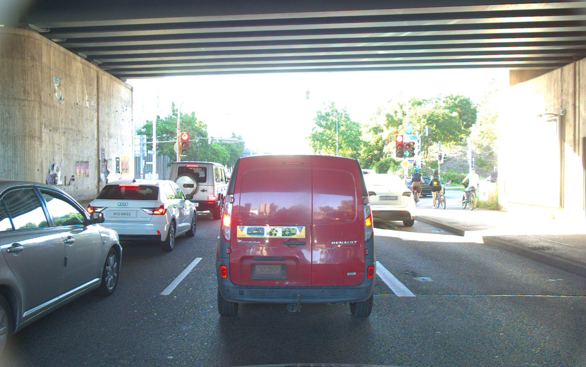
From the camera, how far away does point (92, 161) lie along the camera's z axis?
51.8ft

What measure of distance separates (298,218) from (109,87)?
47.1 feet

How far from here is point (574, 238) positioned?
37.0 ft

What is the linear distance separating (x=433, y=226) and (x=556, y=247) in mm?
5947

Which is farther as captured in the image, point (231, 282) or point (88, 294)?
point (88, 294)

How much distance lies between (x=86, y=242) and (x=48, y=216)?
0.77m

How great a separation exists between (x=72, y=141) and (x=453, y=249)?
10.9 meters

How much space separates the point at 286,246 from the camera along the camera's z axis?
16.6 ft

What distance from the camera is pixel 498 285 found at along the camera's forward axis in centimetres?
726

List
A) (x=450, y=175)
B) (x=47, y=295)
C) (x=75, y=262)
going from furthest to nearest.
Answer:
(x=450, y=175)
(x=75, y=262)
(x=47, y=295)

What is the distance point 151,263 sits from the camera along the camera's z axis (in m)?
8.79

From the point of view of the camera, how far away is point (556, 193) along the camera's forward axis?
15.6m

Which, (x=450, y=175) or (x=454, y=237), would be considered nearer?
(x=454, y=237)

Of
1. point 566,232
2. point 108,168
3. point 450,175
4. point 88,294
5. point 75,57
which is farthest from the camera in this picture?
point 450,175

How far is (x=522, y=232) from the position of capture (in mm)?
12464

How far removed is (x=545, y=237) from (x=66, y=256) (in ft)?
34.3

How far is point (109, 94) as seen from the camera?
685 inches

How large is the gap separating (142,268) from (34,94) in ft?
21.6

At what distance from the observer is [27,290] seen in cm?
423

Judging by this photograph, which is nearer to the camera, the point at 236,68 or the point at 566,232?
the point at 566,232

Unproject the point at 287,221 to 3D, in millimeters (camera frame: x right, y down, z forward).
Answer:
(-107, 398, 5060)

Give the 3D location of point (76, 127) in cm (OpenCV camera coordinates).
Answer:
(-657, -151, 1465)

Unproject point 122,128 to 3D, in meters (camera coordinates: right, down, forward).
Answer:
(-6.67, -1.89, 18.80)
